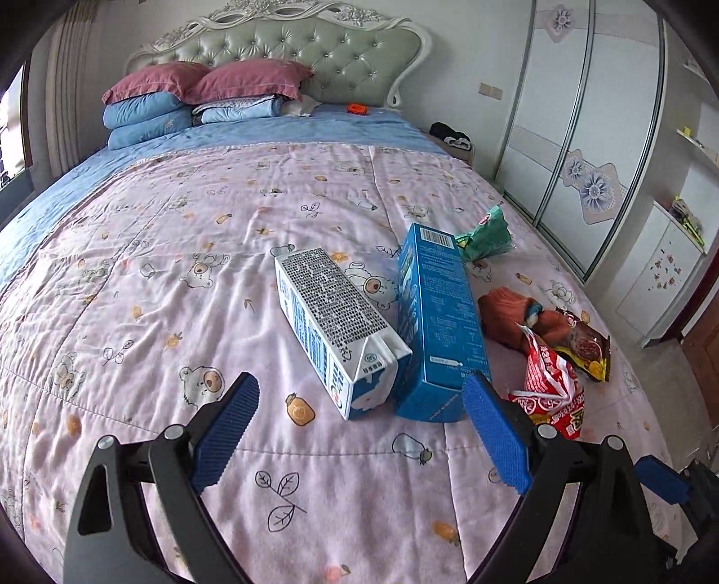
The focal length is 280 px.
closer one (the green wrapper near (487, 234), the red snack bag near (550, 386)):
The red snack bag.
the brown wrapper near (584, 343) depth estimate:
21.4 cm.
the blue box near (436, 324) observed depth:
16.6 cm.
